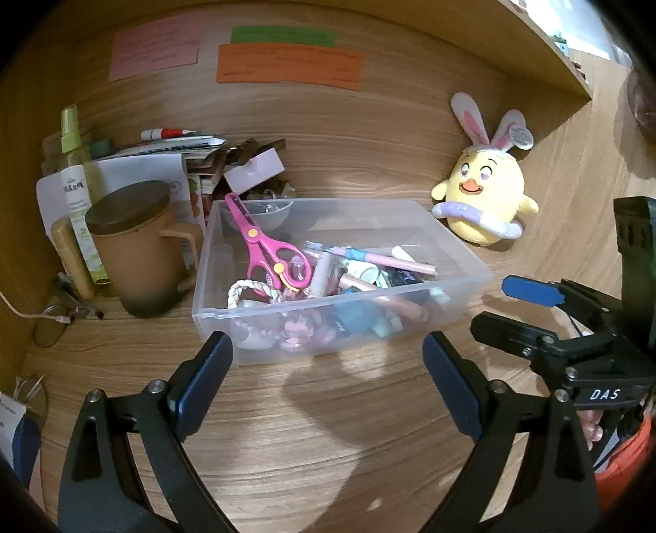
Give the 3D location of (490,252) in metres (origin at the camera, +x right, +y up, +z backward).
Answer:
(0.296, 0.023, -0.392)

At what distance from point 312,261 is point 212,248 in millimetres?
109

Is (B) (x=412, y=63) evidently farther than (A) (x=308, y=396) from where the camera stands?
Yes

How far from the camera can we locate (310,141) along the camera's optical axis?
1.148ft

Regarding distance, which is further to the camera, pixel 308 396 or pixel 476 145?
pixel 476 145

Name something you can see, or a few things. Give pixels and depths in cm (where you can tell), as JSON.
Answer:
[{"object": "spray bottle", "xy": [76, 185]}, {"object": "pink-and-blue pen", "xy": [369, 256], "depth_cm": 25.6}, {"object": "brown lidded mug", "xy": [135, 250], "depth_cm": 16.1}, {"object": "clear plastic bin", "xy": [340, 287]}, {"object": "wooden counter", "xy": [328, 431], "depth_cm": 15.5}]

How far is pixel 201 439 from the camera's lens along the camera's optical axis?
132mm

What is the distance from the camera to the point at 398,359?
0.696 ft

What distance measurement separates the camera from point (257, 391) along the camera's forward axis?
0.174 meters

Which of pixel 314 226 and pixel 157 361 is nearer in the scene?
pixel 157 361

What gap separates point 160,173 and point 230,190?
107 mm

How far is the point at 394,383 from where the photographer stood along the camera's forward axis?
192 millimetres

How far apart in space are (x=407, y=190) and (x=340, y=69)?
0.254 metres

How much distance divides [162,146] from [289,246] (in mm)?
186

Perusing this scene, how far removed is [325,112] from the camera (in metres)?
0.327

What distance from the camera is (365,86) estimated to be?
0.312 m

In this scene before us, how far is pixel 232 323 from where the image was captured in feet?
0.476

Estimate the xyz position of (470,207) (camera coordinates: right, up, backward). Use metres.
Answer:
(0.222, 0.090, -0.342)
